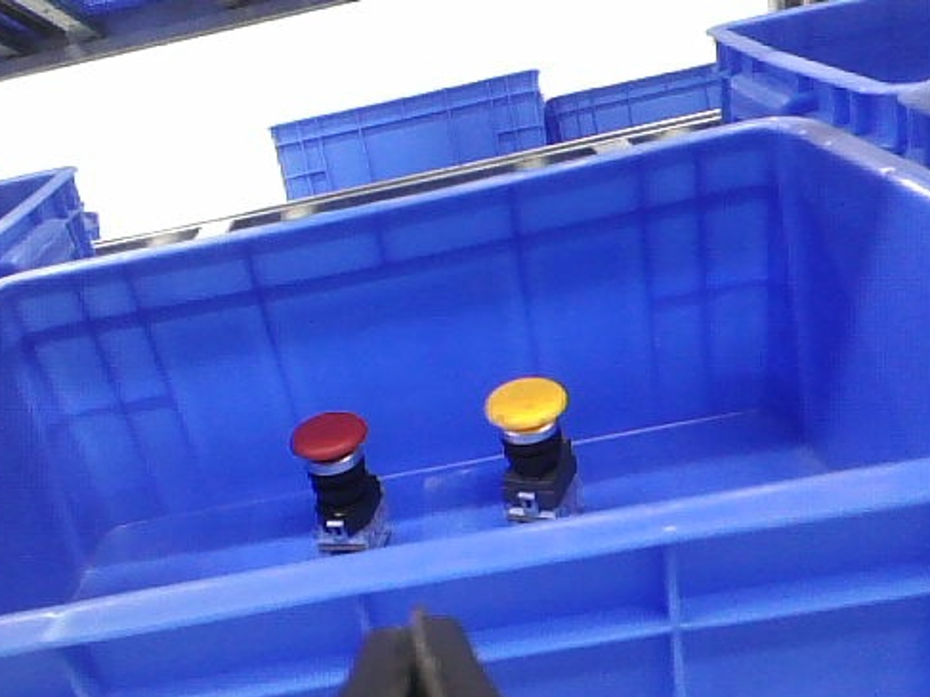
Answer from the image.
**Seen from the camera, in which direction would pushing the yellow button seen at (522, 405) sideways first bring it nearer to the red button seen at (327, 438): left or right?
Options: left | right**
left

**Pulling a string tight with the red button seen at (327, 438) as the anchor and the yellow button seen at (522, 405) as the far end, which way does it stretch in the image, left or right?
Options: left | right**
right

